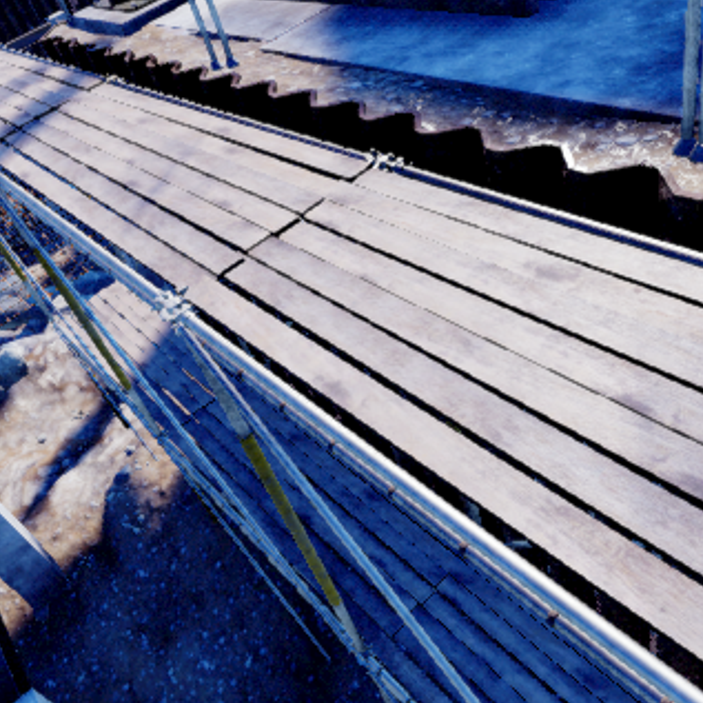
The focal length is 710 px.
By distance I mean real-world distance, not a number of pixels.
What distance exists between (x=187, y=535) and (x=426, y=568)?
192 inches

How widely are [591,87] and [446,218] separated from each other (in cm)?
109

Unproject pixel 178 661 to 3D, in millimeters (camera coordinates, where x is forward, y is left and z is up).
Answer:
(9434, 2337, -4163)

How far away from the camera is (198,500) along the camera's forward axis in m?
10.4

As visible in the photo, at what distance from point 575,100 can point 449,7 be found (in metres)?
1.91

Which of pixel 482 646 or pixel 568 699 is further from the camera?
pixel 482 646

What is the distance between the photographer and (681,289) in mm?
2693

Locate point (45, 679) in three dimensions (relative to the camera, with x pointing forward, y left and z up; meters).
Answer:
(10.34, 4.55, -4.86)

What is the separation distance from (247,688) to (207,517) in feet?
7.67

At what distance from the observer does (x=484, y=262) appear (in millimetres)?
3135

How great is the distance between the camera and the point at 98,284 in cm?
1772

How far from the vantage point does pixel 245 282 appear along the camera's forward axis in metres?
3.53

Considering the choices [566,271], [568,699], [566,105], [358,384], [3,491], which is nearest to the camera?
[358,384]

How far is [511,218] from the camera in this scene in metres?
3.32

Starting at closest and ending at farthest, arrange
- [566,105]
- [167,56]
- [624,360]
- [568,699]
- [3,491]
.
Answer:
1. [624,360]
2. [566,105]
3. [568,699]
4. [167,56]
5. [3,491]

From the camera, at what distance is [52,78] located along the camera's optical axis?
7.42 meters

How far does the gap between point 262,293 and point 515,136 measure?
5.12ft

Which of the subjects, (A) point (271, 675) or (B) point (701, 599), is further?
(A) point (271, 675)

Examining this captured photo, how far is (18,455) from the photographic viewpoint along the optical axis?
13660mm

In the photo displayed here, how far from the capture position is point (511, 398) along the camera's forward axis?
2.54 m

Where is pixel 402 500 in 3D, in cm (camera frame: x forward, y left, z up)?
(252, -18, -53)

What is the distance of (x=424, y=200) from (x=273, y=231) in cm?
81

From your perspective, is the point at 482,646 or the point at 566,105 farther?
the point at 482,646
